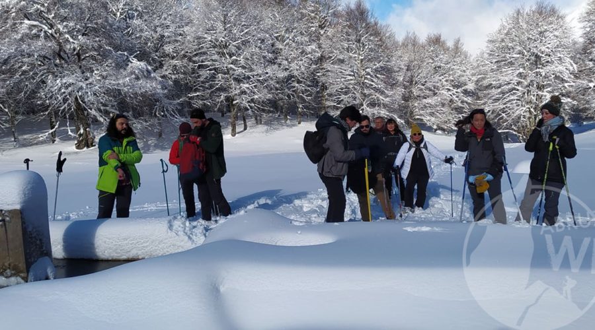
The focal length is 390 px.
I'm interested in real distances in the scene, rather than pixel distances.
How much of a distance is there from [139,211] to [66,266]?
275 centimetres

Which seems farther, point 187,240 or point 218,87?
point 218,87

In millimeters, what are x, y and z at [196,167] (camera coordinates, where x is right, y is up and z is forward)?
(-1473, -43, 5672)

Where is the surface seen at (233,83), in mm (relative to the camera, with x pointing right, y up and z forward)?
(-4754, 6022, 28828)

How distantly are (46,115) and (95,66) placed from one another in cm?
694

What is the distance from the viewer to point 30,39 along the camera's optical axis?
2044 cm

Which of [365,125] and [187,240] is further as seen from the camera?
[365,125]

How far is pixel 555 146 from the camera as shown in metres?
5.09

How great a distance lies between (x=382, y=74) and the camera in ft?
105

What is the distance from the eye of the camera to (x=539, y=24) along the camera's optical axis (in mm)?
28594

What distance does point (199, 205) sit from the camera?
7.58 meters

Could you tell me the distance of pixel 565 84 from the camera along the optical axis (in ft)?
93.2

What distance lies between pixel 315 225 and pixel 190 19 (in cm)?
3202

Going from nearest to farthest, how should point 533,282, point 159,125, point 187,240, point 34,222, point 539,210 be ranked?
point 533,282, point 34,222, point 187,240, point 539,210, point 159,125

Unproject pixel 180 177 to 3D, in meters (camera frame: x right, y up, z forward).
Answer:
(-1.74, -0.19, 5.84)

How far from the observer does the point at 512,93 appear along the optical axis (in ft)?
98.8

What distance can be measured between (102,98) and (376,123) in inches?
694

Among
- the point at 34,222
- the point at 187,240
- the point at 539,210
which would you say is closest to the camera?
the point at 34,222

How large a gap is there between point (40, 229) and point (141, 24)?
26127 millimetres

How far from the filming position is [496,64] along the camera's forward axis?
31266 millimetres

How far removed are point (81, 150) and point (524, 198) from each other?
2275 cm

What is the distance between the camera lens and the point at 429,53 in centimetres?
3838

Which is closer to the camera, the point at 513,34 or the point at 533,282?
the point at 533,282
